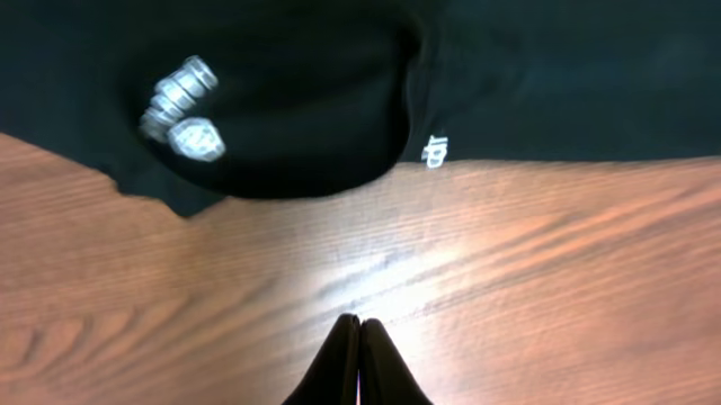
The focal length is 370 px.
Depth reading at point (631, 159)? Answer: 19.6 cm or so.
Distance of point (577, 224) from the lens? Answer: About 21.6 cm from the camera.
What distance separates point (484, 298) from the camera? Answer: 22.8 cm from the camera.
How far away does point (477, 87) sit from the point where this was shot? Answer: Approximately 17.1 cm.
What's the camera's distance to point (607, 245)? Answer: Roughly 22.2 cm from the viewpoint.
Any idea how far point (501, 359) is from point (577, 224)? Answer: Around 10.2 cm.
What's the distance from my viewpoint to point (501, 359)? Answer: The camera is 24.4 cm from point (501, 359).
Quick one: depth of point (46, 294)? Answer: It's about 20.6 cm away.
